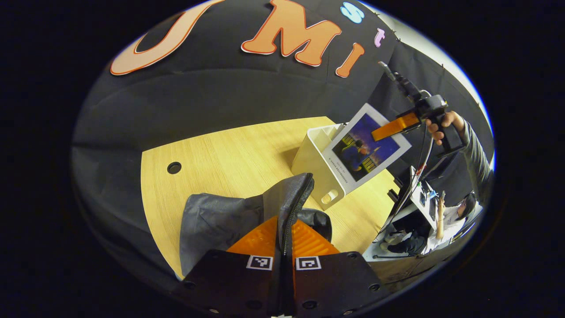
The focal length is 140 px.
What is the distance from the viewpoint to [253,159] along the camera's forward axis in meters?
0.563

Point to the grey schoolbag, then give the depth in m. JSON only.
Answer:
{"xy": [229, 218], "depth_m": 0.342}

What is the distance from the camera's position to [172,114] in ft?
1.211

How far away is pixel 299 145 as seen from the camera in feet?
2.276

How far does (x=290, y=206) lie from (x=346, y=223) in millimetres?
468

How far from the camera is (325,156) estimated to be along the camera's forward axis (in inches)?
17.98

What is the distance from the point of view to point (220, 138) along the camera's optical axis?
595mm

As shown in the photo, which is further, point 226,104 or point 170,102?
point 226,104

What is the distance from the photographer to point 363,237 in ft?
1.397

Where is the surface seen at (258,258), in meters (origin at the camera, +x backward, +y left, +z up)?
(-0.065, 0.014, -0.063)

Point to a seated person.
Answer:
[450,216]

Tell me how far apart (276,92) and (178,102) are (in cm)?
40.8

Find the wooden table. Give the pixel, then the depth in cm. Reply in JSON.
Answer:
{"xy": [220, 154], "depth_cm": 53.4}

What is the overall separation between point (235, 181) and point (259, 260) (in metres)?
0.437

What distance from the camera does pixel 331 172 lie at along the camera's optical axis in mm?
394

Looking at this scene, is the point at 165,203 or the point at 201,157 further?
the point at 201,157

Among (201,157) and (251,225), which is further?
(201,157)

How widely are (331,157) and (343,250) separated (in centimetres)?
38.3

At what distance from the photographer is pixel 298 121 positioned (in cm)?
86.1

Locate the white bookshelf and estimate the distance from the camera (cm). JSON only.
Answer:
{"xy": [315, 165], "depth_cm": 44.2}

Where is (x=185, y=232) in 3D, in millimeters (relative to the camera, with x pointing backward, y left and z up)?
(-272, 258, -213)
